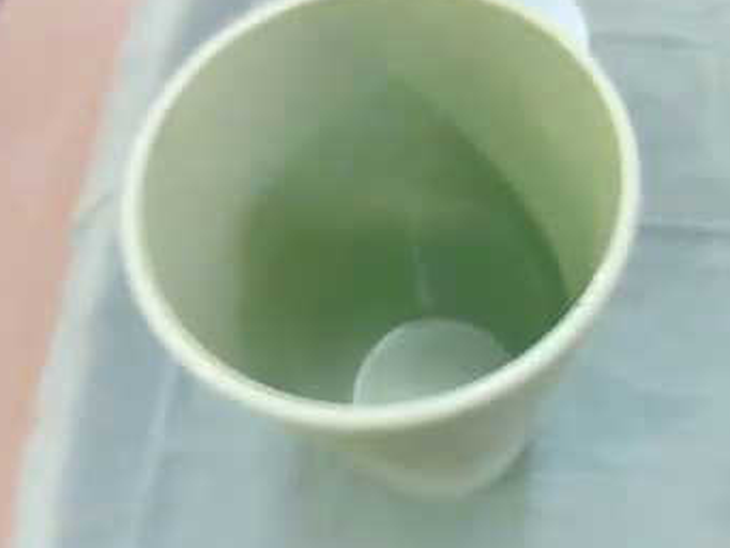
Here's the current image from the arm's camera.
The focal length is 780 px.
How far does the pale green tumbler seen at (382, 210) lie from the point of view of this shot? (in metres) About 0.210 metres
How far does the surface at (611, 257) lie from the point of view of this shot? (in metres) About 0.112 metres
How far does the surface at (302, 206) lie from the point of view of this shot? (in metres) About 0.189 metres
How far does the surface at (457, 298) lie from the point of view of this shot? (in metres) About 0.266 metres
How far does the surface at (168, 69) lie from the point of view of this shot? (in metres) About 0.326 metres
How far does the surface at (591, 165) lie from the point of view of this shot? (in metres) About 0.139 metres
